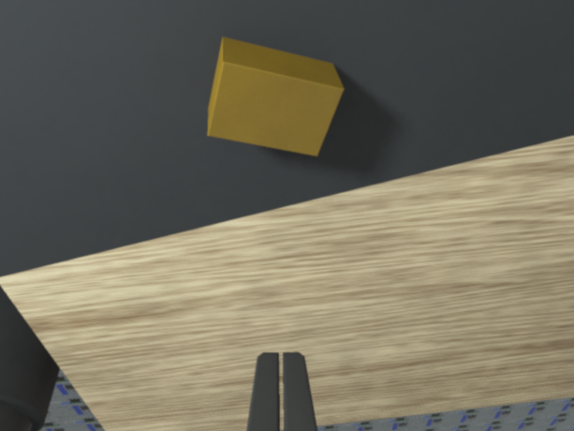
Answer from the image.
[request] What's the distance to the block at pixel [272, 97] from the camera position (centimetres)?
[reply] Approx. 19.5 cm
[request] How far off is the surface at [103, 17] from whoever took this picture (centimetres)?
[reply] Approx. 19.2 cm
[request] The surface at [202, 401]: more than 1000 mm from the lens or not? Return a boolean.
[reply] False
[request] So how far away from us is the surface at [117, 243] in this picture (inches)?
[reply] Approx. 11.0 in
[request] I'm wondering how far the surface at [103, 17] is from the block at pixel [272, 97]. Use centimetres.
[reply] Approx. 8.1 cm
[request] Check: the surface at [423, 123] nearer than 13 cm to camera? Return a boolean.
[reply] False
